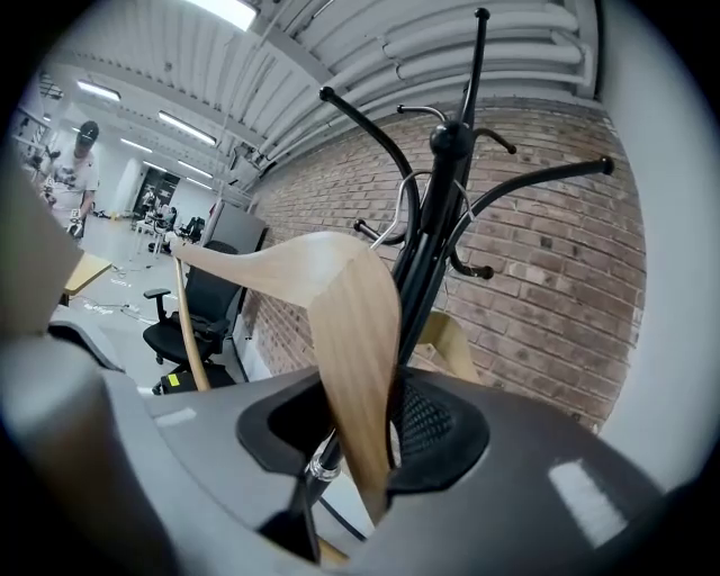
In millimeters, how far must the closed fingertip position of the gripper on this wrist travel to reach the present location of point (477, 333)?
497

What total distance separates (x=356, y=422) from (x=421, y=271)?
0.458 feet

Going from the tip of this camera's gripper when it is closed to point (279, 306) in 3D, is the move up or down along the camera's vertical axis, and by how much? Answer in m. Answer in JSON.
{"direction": "down", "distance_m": 0.098}

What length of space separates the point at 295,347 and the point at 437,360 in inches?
31.80

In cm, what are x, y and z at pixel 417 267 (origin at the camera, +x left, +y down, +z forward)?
(-5.4, -1.9, 16.5)

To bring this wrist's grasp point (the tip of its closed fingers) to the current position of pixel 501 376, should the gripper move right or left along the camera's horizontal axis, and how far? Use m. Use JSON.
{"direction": "right", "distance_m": 0.404}

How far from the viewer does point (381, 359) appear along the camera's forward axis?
7.6 centimetres

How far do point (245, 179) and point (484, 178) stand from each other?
15.125ft

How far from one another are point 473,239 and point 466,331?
1.004 feet

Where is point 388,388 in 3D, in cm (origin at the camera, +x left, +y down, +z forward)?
(-1.2, 4.9, 7.4)

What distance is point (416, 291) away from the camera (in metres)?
0.167

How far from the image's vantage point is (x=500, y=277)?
1.435ft

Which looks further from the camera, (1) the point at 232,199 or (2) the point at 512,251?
(1) the point at 232,199

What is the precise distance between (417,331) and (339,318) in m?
0.117

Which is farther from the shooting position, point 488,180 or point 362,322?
point 488,180

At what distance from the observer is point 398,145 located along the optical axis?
803 mm

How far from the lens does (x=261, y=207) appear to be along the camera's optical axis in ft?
7.149

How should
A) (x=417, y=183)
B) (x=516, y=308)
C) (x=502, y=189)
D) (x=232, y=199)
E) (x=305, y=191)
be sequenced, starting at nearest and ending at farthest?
(x=502, y=189)
(x=516, y=308)
(x=417, y=183)
(x=305, y=191)
(x=232, y=199)

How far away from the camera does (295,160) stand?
1.838m

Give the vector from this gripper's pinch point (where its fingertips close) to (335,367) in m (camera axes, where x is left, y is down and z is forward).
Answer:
(0.007, -0.013, -0.027)

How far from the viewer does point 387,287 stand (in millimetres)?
81

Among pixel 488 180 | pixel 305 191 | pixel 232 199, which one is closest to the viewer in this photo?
pixel 488 180

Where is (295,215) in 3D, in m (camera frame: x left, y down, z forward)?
(0.588, -0.605, 1.338)

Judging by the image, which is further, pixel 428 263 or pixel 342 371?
pixel 428 263

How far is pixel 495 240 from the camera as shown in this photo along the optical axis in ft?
1.513

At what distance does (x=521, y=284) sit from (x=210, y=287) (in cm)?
176.4

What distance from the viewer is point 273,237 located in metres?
1.521
